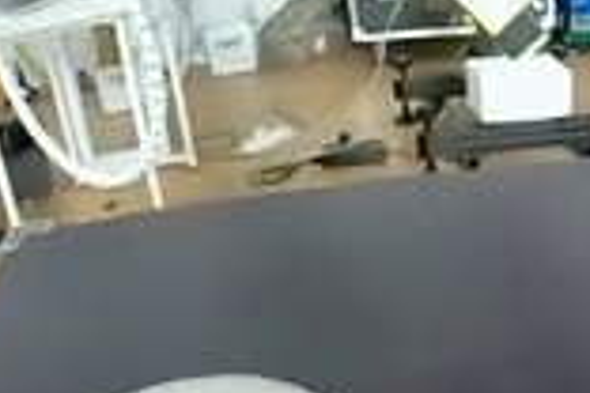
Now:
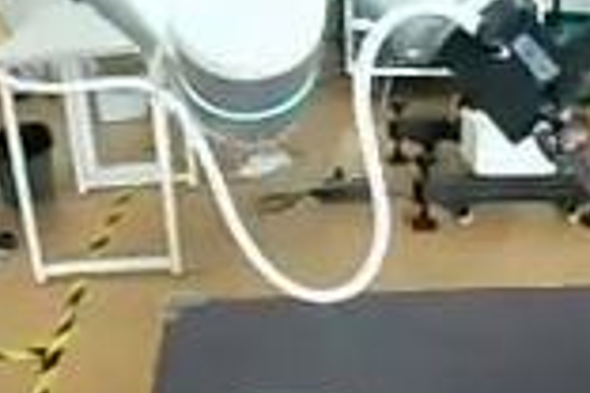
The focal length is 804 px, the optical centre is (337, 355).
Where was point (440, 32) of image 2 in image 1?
out of view
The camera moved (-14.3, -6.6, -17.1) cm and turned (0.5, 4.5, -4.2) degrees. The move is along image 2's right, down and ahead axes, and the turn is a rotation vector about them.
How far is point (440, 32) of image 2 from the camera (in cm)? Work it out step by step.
Match in image 1: out of view, so can't triangulate
Estimated depth ≈ 45.5 cm
